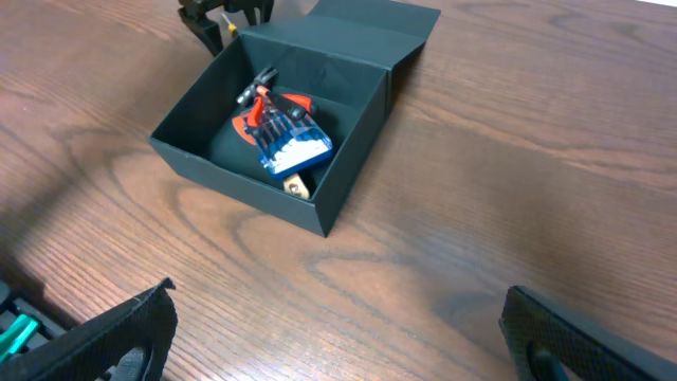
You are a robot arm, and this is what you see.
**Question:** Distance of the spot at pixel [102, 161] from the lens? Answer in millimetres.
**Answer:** Approximately 441 millimetres.

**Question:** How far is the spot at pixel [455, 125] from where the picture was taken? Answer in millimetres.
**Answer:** Approximately 426 millimetres.

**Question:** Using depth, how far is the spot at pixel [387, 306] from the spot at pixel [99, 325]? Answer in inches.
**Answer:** Approximately 11.3 inches.

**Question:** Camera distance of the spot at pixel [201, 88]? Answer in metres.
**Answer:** Approximately 0.396 metres.

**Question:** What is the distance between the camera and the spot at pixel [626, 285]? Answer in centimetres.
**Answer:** Approximately 31.8 centimetres.

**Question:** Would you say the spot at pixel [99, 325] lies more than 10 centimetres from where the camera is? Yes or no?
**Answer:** No.

